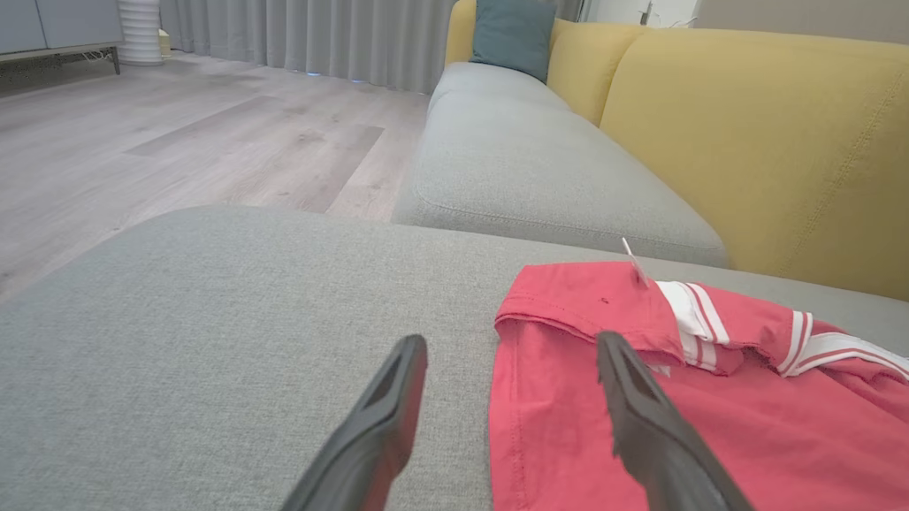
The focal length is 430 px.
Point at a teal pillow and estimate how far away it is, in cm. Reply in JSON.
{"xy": [515, 19], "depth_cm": 244.1}
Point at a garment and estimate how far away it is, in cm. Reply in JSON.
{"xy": [860, 450], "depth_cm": 26.9}
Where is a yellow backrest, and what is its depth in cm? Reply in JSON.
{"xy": [829, 142], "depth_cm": 61.8}
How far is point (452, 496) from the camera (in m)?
0.209
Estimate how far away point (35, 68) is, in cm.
209.2
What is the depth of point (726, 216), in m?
0.814
